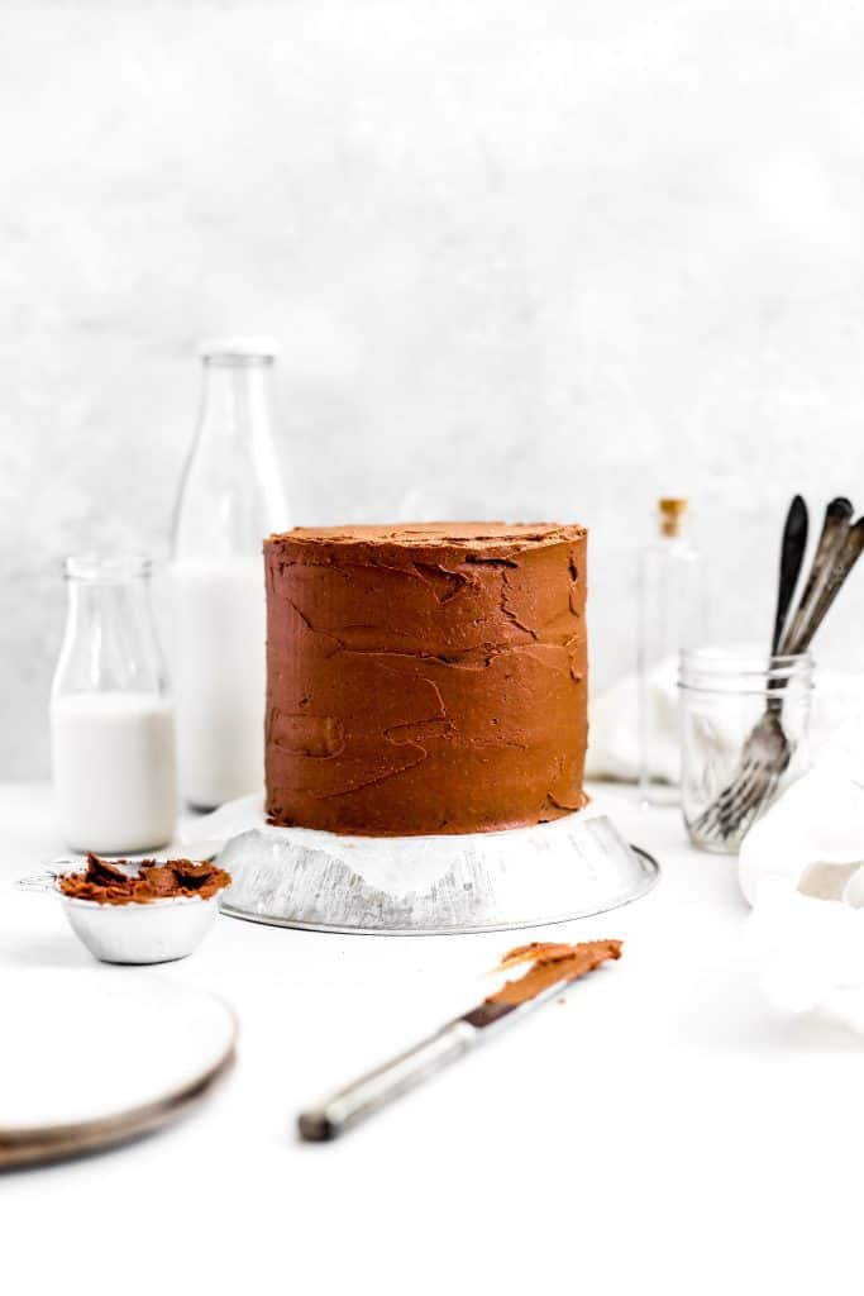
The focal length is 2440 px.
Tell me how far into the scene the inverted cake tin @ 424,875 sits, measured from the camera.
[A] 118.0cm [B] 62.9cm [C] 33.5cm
A
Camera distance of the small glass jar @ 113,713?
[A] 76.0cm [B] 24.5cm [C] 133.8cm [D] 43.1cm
C
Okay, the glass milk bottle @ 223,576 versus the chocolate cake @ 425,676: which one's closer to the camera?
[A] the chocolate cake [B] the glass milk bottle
A
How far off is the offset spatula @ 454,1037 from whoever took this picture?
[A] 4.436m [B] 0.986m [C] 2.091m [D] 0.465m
B
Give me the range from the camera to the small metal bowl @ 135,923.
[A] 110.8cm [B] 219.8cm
A
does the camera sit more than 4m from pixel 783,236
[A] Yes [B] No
B
